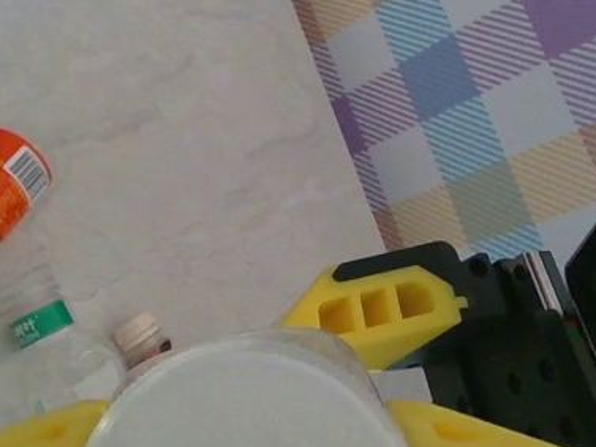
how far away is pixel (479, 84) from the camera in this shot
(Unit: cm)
80.5 cm
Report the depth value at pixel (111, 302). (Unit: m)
0.482 m
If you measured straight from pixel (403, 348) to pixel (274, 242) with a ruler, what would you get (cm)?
46.0 cm
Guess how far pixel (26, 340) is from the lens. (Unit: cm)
38.8 cm
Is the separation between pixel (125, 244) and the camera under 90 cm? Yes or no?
Yes
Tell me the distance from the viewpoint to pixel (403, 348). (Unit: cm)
20.3 cm
